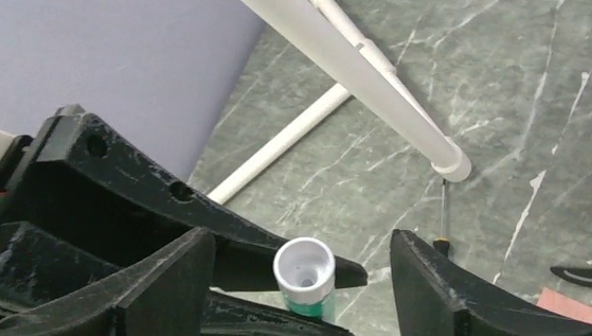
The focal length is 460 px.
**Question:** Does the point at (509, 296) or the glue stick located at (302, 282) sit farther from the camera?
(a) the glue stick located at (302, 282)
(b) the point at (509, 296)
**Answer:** a

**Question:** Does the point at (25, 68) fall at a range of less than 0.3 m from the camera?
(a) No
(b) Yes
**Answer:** a

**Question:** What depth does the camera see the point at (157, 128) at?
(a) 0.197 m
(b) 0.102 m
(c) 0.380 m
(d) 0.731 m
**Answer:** d

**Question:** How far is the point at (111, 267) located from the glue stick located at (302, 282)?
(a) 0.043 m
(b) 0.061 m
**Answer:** b

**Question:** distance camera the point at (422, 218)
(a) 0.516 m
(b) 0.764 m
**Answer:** a

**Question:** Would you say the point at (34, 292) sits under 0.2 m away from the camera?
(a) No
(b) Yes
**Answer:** b

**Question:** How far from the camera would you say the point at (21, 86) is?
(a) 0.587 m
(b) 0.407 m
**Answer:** a

